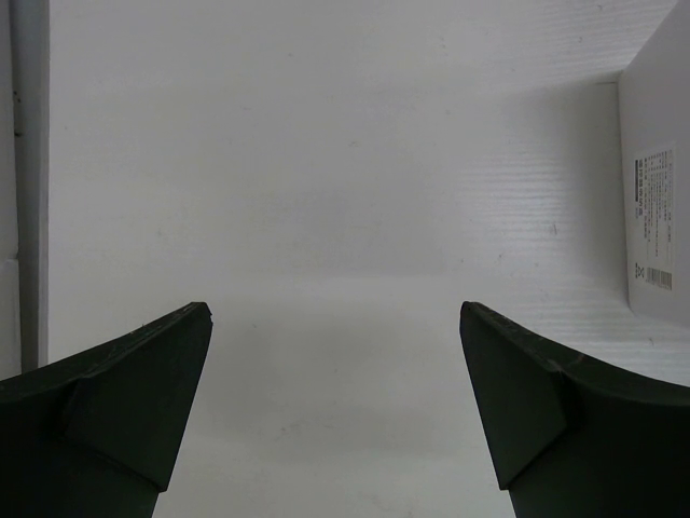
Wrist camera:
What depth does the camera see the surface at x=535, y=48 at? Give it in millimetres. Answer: 247
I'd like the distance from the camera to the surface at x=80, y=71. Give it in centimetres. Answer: 32.4
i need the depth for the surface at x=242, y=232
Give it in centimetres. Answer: 29.0
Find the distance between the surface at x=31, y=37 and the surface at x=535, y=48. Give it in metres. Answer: 0.462
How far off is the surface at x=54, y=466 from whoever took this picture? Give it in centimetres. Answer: 7.4
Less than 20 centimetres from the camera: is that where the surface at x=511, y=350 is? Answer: Yes
